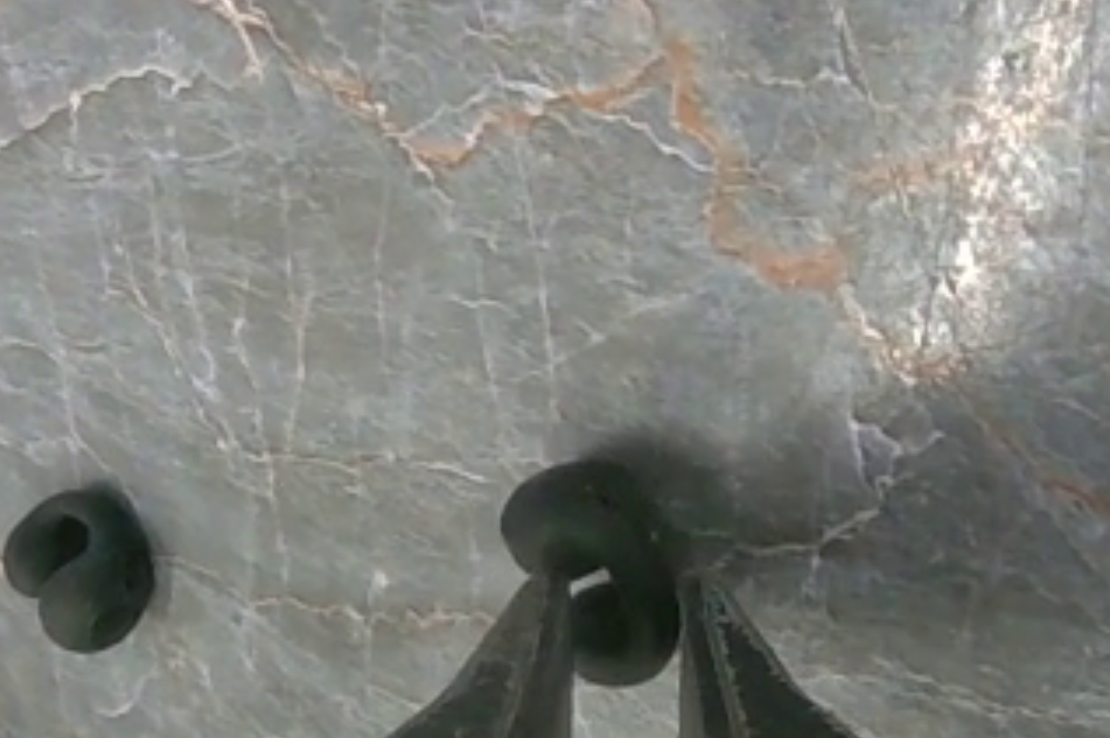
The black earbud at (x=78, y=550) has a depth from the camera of 0.22 m.
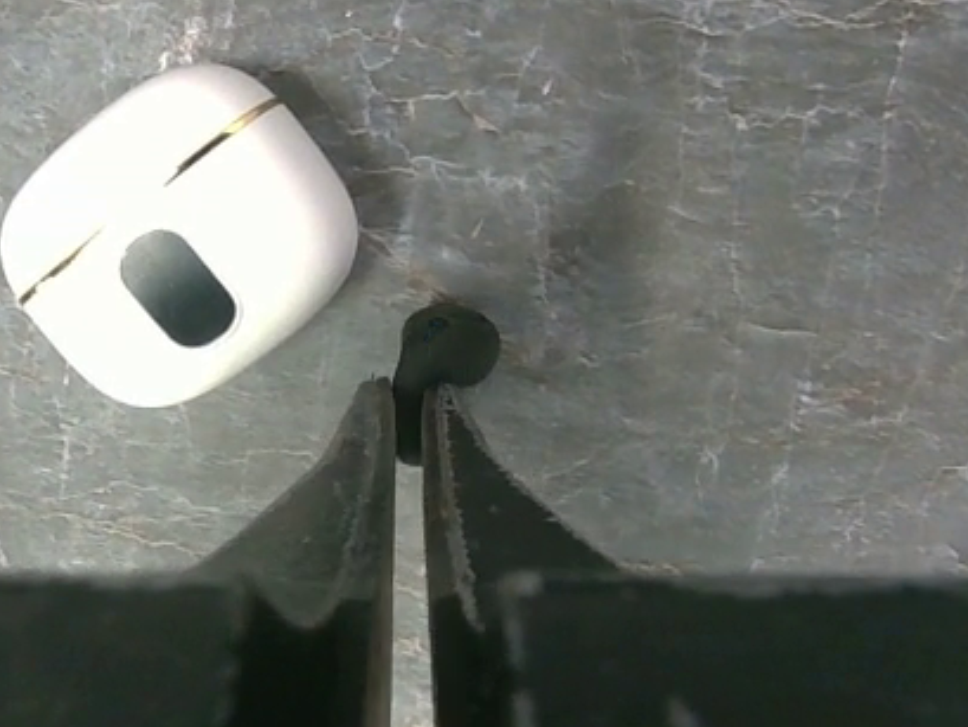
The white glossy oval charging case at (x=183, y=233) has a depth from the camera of 0.14 m.
